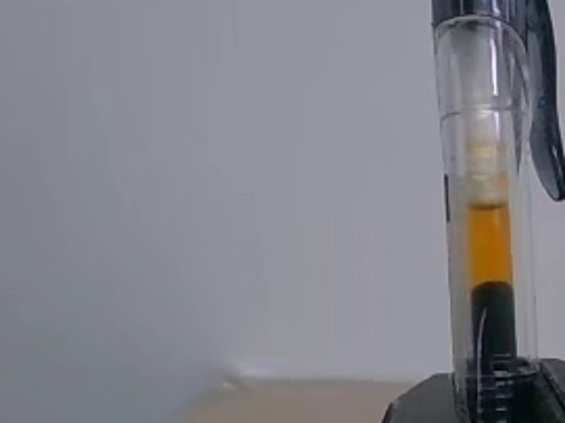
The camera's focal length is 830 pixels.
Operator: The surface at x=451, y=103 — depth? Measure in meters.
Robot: The depth is 0.100 m.
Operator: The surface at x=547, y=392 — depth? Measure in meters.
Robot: The depth is 0.080 m.
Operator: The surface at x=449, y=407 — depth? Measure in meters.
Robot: The depth is 0.081 m.
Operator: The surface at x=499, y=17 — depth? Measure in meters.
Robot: The depth is 0.102 m.
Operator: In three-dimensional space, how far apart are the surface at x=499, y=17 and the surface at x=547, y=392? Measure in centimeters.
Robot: It's about 4.8 cm.
